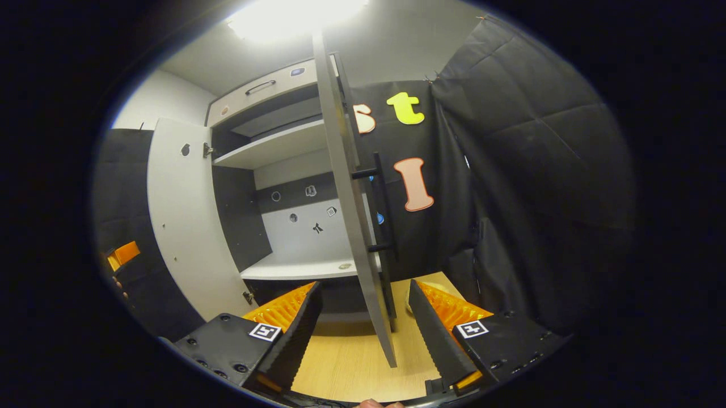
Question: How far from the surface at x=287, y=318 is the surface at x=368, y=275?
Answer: about 4.3 inches

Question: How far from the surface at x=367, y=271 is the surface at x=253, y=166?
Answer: about 29.8 inches

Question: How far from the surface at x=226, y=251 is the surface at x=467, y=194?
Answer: about 45.6 inches

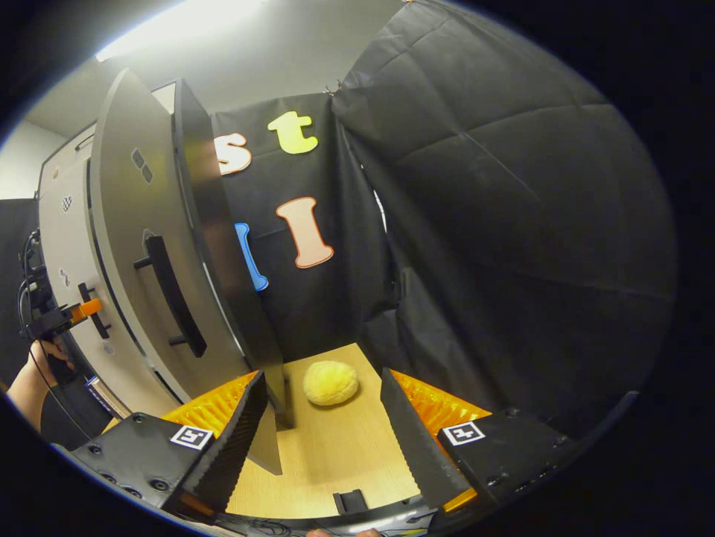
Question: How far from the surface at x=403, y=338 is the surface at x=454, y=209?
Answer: about 27.8 inches

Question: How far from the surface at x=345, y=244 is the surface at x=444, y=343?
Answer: about 25.2 inches

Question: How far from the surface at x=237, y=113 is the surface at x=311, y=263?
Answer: about 36.2 inches

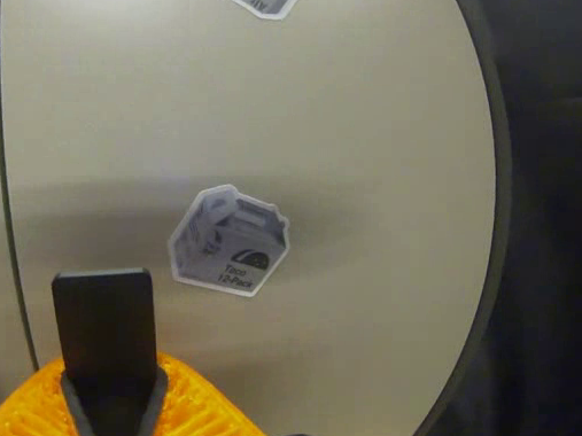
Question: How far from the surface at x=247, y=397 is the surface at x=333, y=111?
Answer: about 6.3 inches

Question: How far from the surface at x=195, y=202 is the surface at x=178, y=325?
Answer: about 2.3 inches

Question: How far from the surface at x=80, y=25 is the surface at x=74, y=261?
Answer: about 4.2 inches

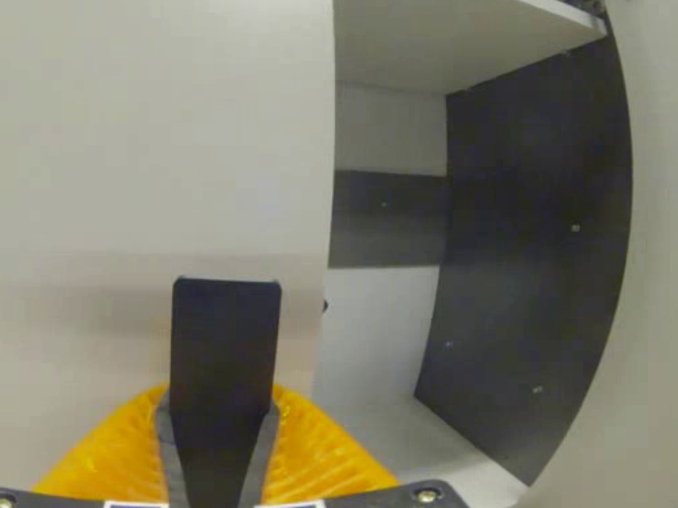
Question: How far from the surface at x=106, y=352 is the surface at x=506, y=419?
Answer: about 16.0 inches

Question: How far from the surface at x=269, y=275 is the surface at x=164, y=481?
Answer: about 3.5 inches

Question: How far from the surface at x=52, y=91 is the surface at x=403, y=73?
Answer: about 14.8 inches

